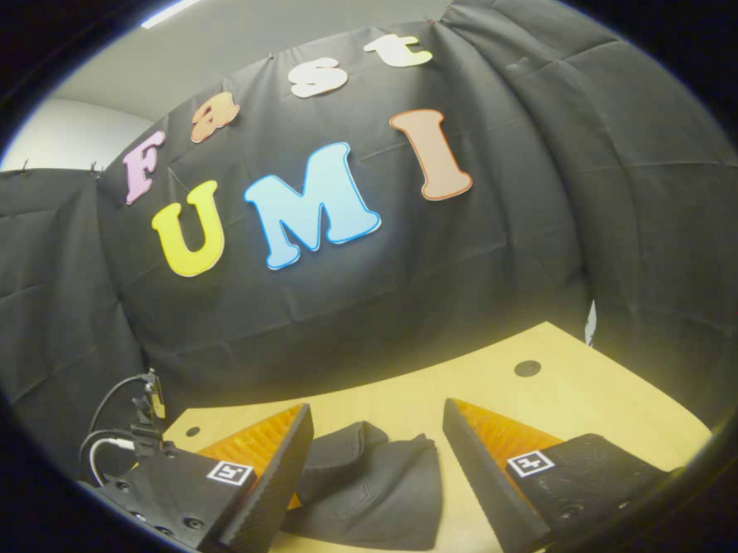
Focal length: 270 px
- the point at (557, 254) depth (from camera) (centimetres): 64
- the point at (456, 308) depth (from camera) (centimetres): 69
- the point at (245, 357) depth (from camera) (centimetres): 74
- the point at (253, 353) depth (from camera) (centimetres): 73
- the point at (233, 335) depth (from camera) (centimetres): 73
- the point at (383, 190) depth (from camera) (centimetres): 65
